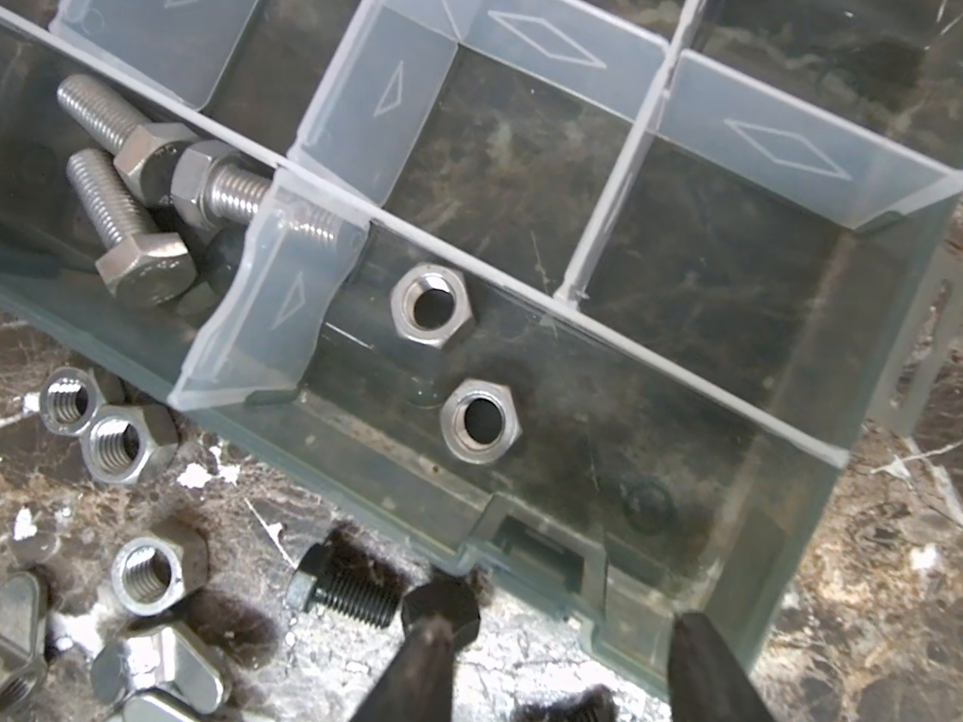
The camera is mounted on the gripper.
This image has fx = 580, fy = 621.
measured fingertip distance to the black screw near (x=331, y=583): 4.4 inches.
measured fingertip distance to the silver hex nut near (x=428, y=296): 4.6 inches.
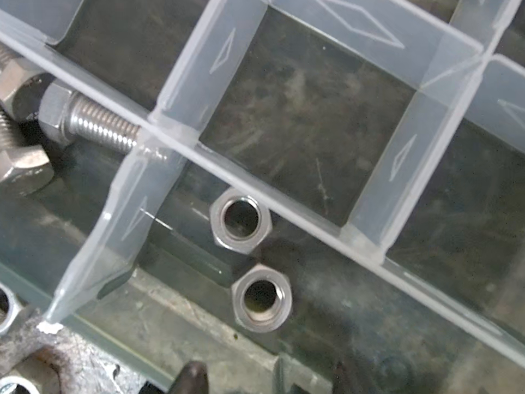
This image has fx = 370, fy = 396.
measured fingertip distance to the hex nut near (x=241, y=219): 2.8 inches.
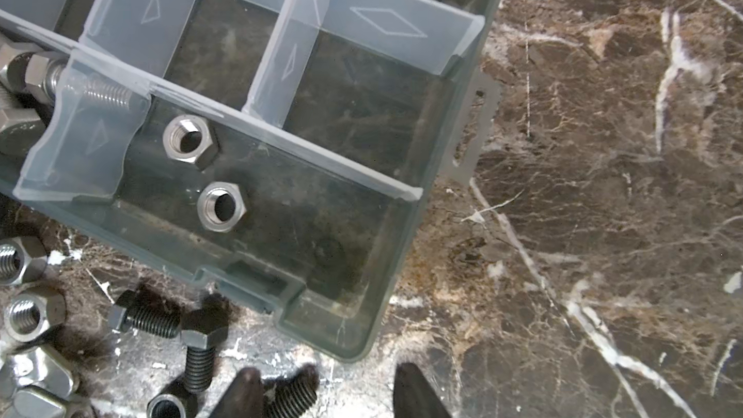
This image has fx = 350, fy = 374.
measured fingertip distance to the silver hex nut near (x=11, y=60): 8.3 inches.
